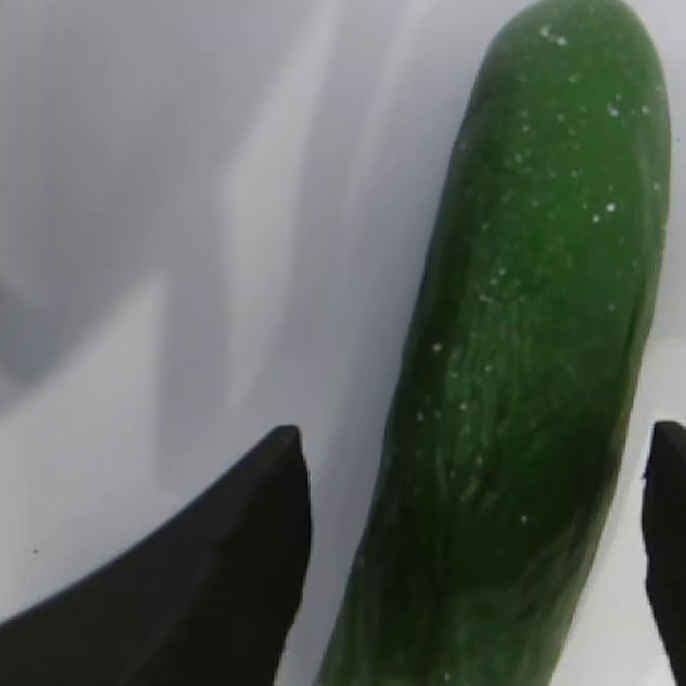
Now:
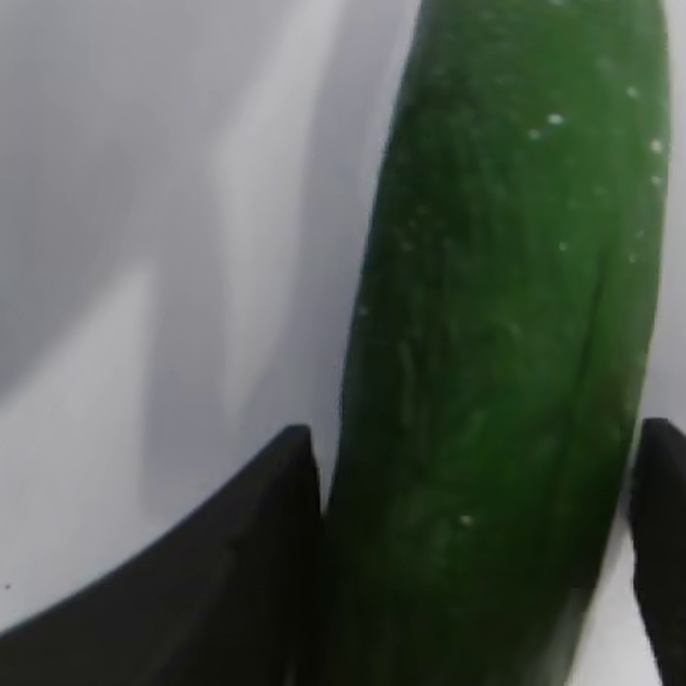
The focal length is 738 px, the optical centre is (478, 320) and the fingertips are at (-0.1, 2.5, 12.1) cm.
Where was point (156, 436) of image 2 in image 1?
[165, 424]
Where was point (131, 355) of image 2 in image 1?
[144, 353]
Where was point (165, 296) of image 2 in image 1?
[175, 302]
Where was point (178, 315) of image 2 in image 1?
[186, 320]
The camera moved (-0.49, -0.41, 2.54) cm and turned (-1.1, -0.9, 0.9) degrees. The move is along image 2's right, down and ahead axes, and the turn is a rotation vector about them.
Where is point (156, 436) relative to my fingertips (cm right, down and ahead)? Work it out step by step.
Match in image 1: (165, 424)
Lens distortion: small
Corrected for the turn = (165, 424) rotated by (1.1, 0.9, -0.9) degrees = (181, 414)
Parallax in x = 181 − 156 = 25 px
Pixels from centre = 181 − 478 = -297 px
Depth = (focal length × move right − pixels from centre × move ahead) ÷ parallax = (738 × (-0.49) − (-297) × 2.54) ÷ 25 = (-361.62 − (-754.38)) ÷ 25 = 392.76 ÷ 25 = 15.7 cm
Right of the camera = (x − centre x) × depth ÷ focal length = (156 − 478) × 15.7 ÷ 738 = -6.9 cm
Down from the camera = (y − centre y) × depth ÷ focal length = (436 − 320) × 15.7 ÷ 738 = 2.5 cm
Offset = (right, down, depth) − fingertips = (-6.9, 2.5, 15.7) − (-0.1, 2.5, 12.1) = (-6.8, 0.0, 3.6) cm
Between the fingers? no
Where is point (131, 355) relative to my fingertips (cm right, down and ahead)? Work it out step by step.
Match in image 1: (144, 353)
Lens distortion: small
Corrected for the turn = (144, 353) rotated by (1.1, 0.9, -0.9) degrees = (159, 344)
Parallax in x = 159 − 131 = 28 px
Pixels from centre = 159 − 478 = -319 px
Depth = (focal length × move right − pixels from centre × move ahead) ÷ parallax = (738 × (-0.49) − (-319) × 2.54) ÷ 28 = (-361.62 − (-810.26)) ÷ 28 = 448.64 ÷ 28 = 16.0 cm
Right of the camera = (x − centre x) × depth ÷ focal length = (131 − 478) × 16.0 ÷ 738 = -7.5 cm
Down from the camera = (y − centre y) × depth ÷ focal length = (355 − 320) × 16.0 ÷ 738 = 0.8 cm
Offset = (right, down, depth) − fingertips = (-7.5, 0.8, 16.0) − (-0.1, 2.5, 12.1) = (-7.4, -1.7, 3.9) cm
Between the fingers? no
